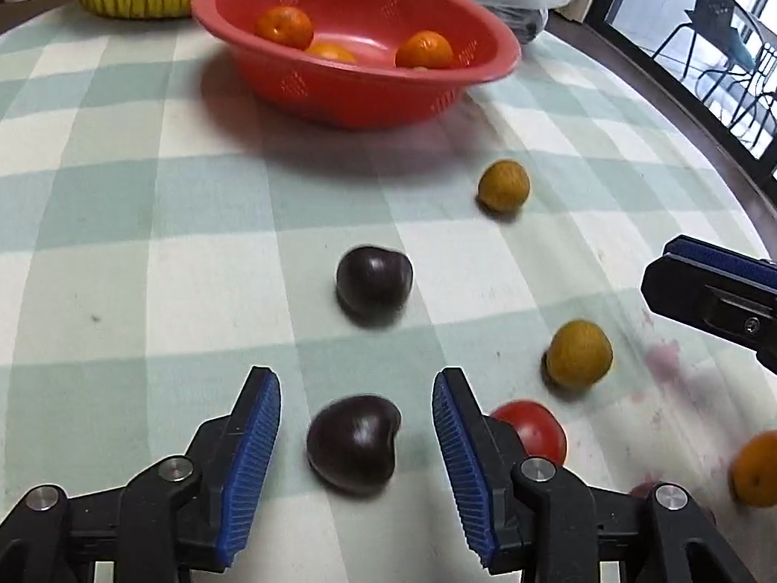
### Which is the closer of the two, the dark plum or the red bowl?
The dark plum, I think.

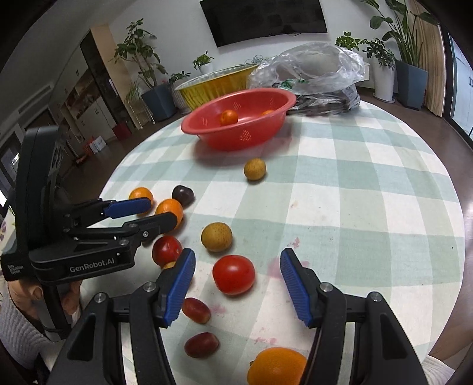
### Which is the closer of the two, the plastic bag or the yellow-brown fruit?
The yellow-brown fruit, I think.

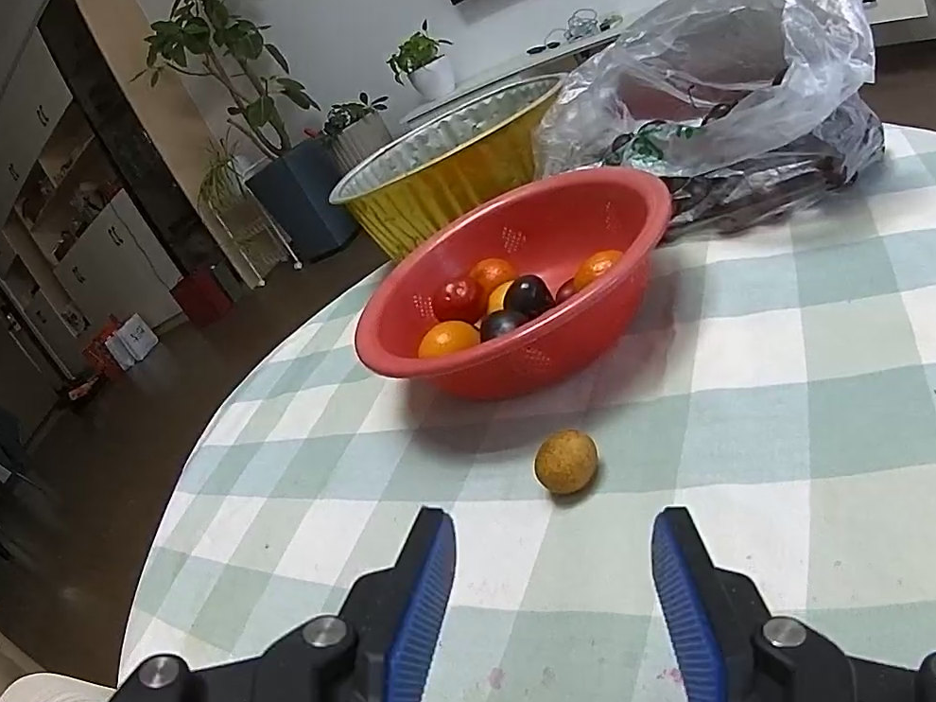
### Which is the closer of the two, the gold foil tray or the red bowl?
The red bowl, I think.

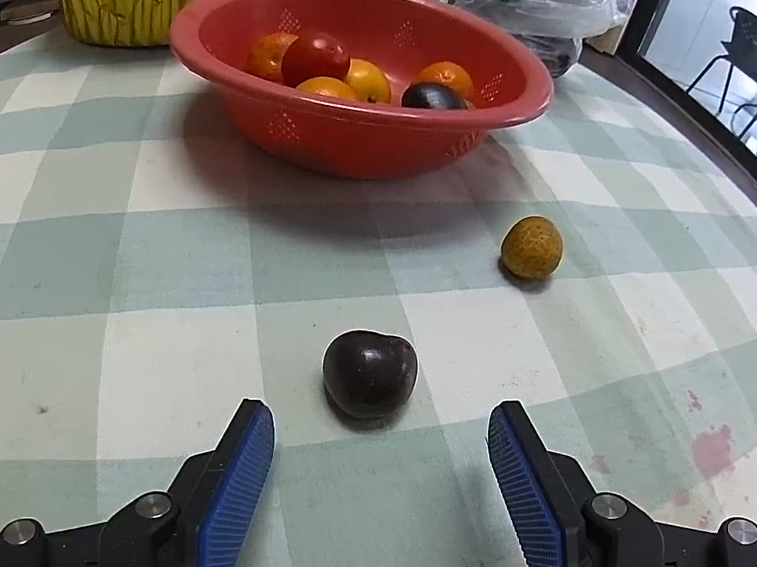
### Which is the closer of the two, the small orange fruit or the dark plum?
The dark plum, I think.

